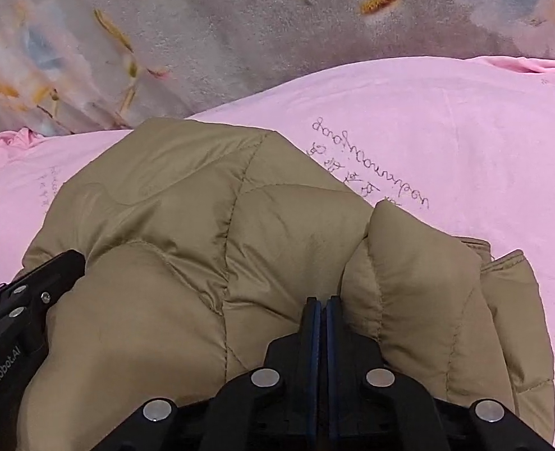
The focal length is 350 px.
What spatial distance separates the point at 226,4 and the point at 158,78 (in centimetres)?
12.9

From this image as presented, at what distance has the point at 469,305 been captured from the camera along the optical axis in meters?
0.089

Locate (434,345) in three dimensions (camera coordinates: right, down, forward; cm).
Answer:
(4.3, 3.4, 8.7)

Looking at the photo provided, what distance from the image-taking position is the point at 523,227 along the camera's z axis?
0.157 metres

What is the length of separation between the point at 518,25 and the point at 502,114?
13.4 centimetres

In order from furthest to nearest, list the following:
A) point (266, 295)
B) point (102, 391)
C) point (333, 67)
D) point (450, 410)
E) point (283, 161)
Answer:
point (333, 67)
point (283, 161)
point (266, 295)
point (102, 391)
point (450, 410)

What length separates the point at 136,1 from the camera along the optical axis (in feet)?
0.923

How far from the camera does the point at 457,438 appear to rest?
0.056 m

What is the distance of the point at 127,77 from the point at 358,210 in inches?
14.46

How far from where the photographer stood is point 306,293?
12.1 cm

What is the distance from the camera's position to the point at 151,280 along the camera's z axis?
119 millimetres

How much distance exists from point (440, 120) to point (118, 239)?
219mm

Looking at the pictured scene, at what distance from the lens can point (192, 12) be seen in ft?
0.959

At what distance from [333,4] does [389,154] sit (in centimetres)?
16.5

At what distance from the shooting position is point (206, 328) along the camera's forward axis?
111 mm

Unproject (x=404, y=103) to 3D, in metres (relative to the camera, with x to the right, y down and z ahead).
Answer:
(0.096, -0.095, 0.245)

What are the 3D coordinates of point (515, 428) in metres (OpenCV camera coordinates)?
(0.047, 0.043, 0.050)

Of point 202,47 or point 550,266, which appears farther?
point 202,47

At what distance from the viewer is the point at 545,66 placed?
0.823 ft

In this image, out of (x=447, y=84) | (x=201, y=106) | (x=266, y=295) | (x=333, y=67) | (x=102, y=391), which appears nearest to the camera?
(x=102, y=391)

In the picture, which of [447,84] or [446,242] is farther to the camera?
[447,84]

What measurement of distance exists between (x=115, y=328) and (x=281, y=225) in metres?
0.070

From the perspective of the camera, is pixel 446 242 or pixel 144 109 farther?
pixel 144 109
